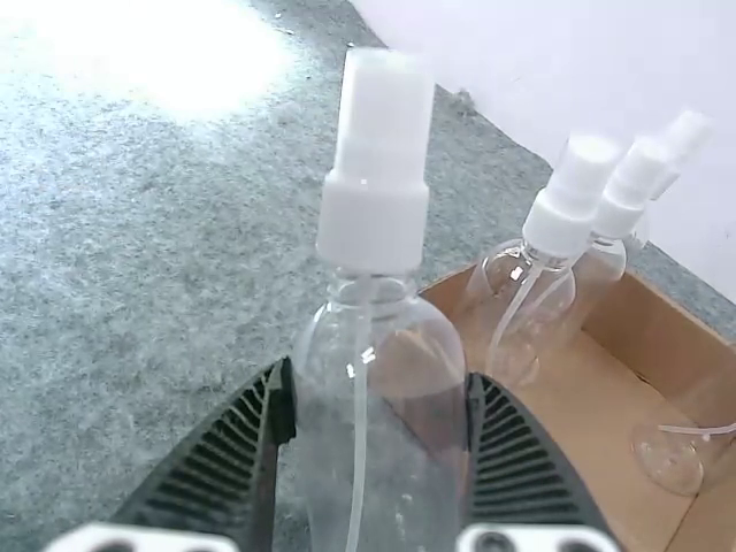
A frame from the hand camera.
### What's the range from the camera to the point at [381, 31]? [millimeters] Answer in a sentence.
The point at [381, 31] sits 599 mm from the camera.

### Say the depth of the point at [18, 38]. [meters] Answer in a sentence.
The z-distance from the camera to the point at [18, 38] is 0.408 m.

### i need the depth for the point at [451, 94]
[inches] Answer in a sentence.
The point at [451, 94] appears at a camera distance of 21.2 in.

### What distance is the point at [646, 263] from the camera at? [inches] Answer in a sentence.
The point at [646, 263] lies at roughly 16.0 in from the camera.

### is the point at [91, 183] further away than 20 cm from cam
yep

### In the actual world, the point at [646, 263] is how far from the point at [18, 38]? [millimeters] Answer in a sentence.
The real-world distance between the point at [646, 263] and the point at [18, 38] is approximately 527 mm.

